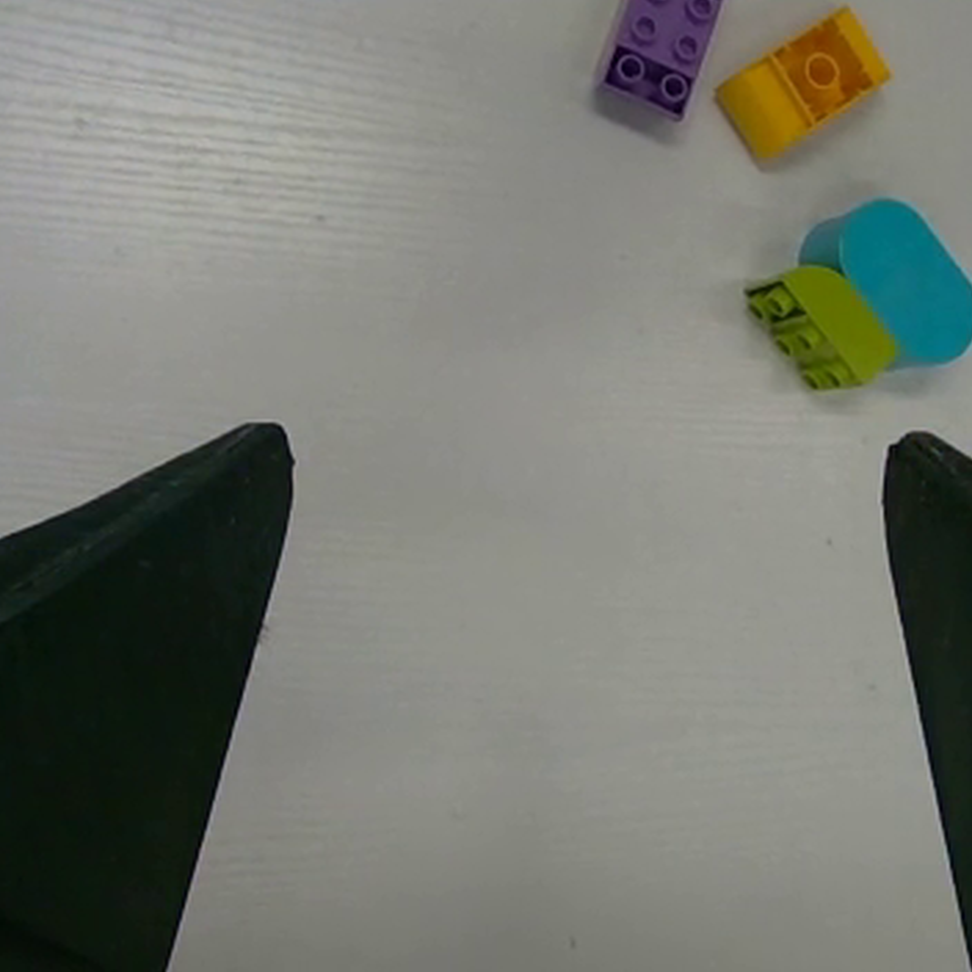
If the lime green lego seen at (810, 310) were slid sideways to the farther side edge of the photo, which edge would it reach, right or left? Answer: left
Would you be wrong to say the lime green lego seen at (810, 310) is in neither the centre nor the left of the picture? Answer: no
